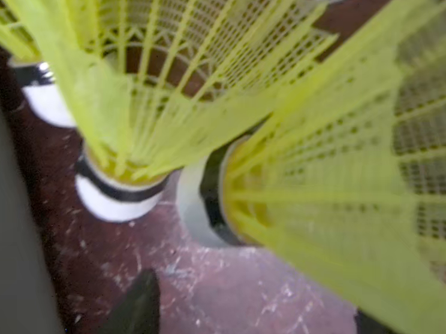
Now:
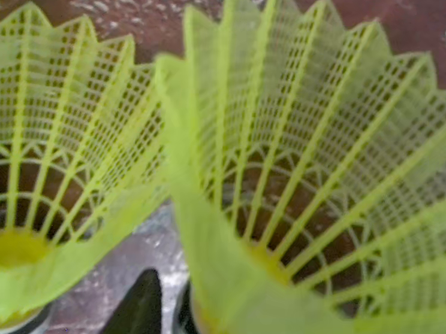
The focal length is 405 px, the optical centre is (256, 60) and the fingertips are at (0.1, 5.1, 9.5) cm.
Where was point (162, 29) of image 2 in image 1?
out of view
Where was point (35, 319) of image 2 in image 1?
[152, 189]
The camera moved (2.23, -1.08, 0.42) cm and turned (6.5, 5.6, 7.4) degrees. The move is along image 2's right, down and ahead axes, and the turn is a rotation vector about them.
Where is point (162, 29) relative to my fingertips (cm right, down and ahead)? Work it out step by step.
In image 1: out of view, so can't triangulate
Estimated depth ≈ 10.4 cm
Right of the camera = (x - centre x) · depth / focal length = (162 - 256) · 10.4 / 405 = -2.4 cm
Down from the camera = (y - centre y) · depth / focal length = (29 - 60) · 10.4 / 405 = -0.8 cm
From the fingertips = (right, down, depth) - fingertips = (-2.4, -0.8, 10.4) - (0.1, 5.1, 9.5) = (-2.5, -5.9, 0.9) cm
Would the fingertips close on that exact spot? no
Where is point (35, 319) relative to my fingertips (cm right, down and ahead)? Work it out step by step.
In image 1: (152, 189)
Lens distortion: small
Without the rotation = (152, 189) rotated by (-6.5, -5.6, -7.4) degrees = (125, 263)
Disparity in x = 125 - 35 = 90 px
Pixels from centre = 125 - 256 = -131 px
Depth = (focal length · move right - pixels from centre · move ahead) / disparity = (405 · 2.23 - (-131) · 0.42) / 90 = (903.15 - (-55.02)) / 90 = 958.17 / 90 = 10.6 cm
Right of the camera ≈ -5.8 cm
Down from the camera ≈ 6.4 cm
From the fingertips = (right, down, depth) - fingertips = (-5.8, 6.4, 10.6) - (0.1, 5.1, 9.5) = (-5.9, 1.3, 1.1) cm
Would the fingertips close on that exact spot? no
